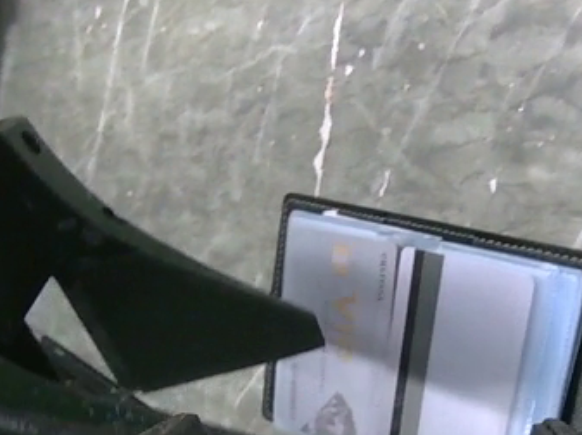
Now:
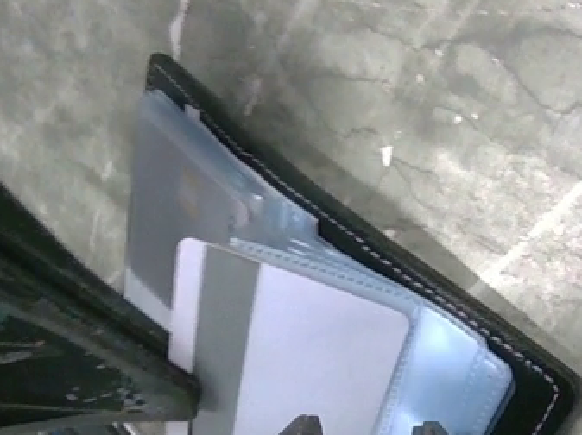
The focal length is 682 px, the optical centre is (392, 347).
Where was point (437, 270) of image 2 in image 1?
[542, 241]
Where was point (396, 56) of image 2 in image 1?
[491, 121]
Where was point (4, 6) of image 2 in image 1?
[166, 193]
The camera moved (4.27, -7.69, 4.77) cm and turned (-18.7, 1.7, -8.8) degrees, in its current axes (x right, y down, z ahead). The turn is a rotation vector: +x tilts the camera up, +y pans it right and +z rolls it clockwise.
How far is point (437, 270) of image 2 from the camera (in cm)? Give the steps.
In image 1: (542, 241)
Lens distortion: small
Corrected for the turn = (542, 241) rotated by (18.7, -1.7, 8.8) degrees = (570, 21)
Parallax in y = 21 - 270 = -249 px
Pixels from centre = 21 - 347 = -326 px
Depth = (focal length * move down - pixels from centre * move ahead) / parallax = (682 * (-7.69) - (-326) * 4.77) / (-249) = (-5244.58 - (-1555.02)) / (-249) = -3689.56 / (-249) = 14.8 cm
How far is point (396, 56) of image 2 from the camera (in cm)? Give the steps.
In image 1: (491, 121)
Lens distortion: small
Corrected for the turn = (491, 121) rotated by (18.7, -1.7, 8.8) degrees = (545, -143)
Parallax in y = -143 - 56 = -199 px
Pixels from centre = -143 - 347 = -490 px
Depth = (focal length * move down - pixels from centre * move ahead) / parallax = (682 * (-7.69) - (-490) * 4.77) / (-199) = (-5244.58 - (-2337.3)) / (-199) = -2907.28 / (-199) = 14.6 cm
